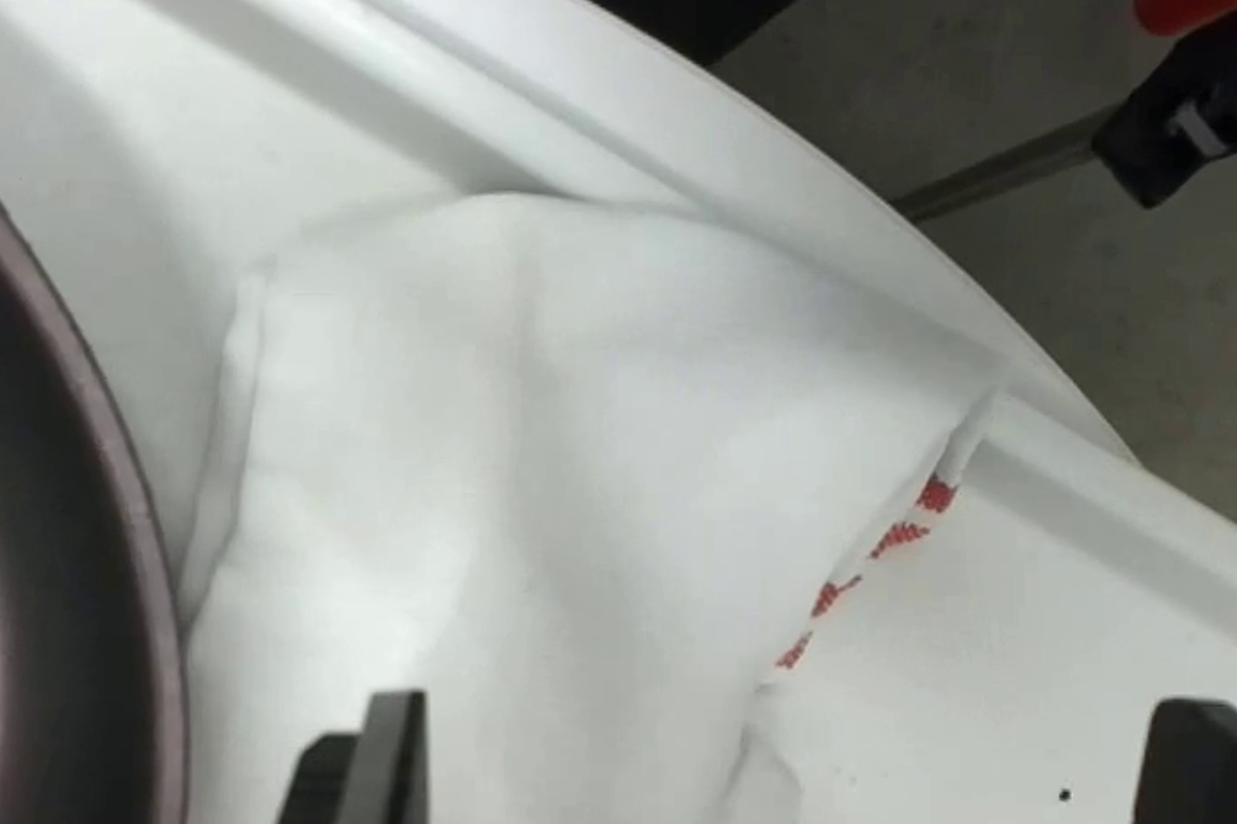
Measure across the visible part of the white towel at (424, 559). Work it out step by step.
Actual size ≈ 13.7 cm
Edge pixels: (197, 503), (798, 653)
Apparent size = √((798 - 197)² + (653 - 503)²) = 619 px
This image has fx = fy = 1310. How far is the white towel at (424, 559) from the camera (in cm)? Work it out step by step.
Depth = focal length · actual size / apparent size = 1310 · 13.7 / 619 = 29.0 cm
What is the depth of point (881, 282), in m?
0.312
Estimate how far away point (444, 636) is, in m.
0.297
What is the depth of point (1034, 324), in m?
1.266
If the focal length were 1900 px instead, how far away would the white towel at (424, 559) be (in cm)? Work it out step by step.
Depth = focal length · actual size / apparent size = 1900 · 13.7 / 619 = 42.1 cm
